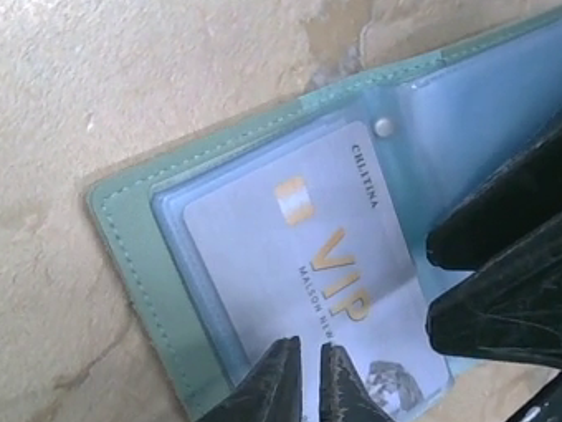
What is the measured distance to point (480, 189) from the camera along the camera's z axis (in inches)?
6.78

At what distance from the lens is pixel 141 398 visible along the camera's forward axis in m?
0.159

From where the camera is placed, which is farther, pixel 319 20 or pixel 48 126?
pixel 319 20

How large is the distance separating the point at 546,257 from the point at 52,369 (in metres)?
0.112

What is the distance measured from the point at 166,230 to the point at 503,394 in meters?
0.144

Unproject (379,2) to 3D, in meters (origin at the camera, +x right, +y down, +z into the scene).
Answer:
(0.027, -0.057, 0.178)

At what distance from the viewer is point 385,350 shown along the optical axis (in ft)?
0.592

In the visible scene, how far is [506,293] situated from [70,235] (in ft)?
0.321

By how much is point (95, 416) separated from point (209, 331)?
33 mm

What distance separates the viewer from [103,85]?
0.482 feet

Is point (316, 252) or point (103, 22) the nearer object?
point (103, 22)

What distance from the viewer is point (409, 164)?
6.94 inches

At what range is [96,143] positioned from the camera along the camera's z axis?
14.8 centimetres

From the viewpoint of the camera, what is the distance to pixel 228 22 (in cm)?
15.9

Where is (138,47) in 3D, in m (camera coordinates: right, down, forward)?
(-0.032, -0.036, 0.150)

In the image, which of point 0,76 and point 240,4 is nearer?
point 0,76

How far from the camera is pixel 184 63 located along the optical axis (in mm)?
155

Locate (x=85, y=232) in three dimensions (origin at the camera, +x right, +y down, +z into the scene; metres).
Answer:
(-0.044, 0.005, 0.149)

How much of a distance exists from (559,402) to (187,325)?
6.28 inches

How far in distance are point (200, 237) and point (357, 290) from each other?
4.7 cm

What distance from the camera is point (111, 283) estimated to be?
15.3 centimetres
